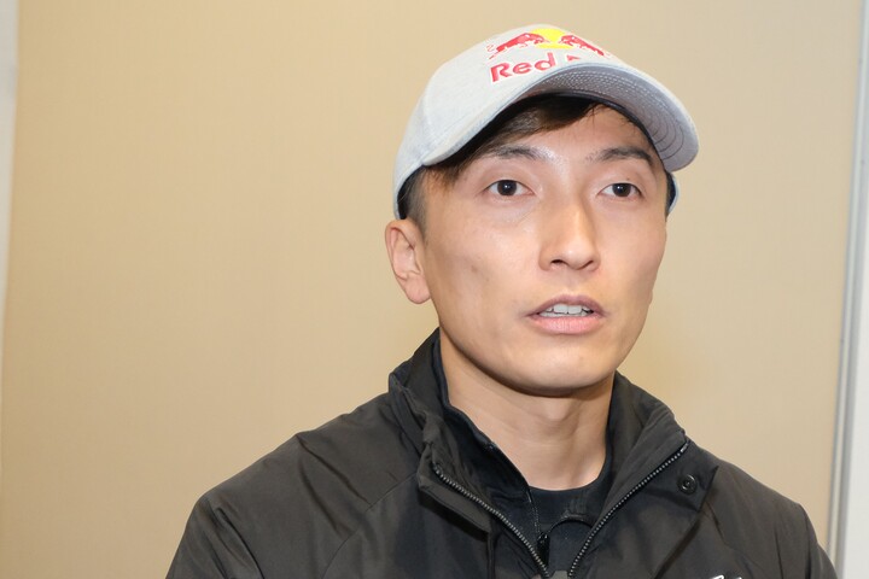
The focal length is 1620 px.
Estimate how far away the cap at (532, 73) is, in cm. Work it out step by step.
Edge pixels: (397, 149), (698, 141)
Actual size ~ 18.6 cm
Size in pixels = sqrt((698 - 397)**2 + (149 - 141)**2) = 301 px
Depth = focal length * actual size / size in pixels = 1620 * 18.6 / 301 = 100.1 cm
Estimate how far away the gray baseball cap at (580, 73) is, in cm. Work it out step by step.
Edge pixels: (397, 152), (700, 144)
Actual size ~ 18.7 cm
Size in pixels = sqrt((700 - 397)**2 + (152 - 144)**2) = 303 px
Depth = focal length * actual size / size in pixels = 1620 * 18.7 / 303 = 100.0 cm
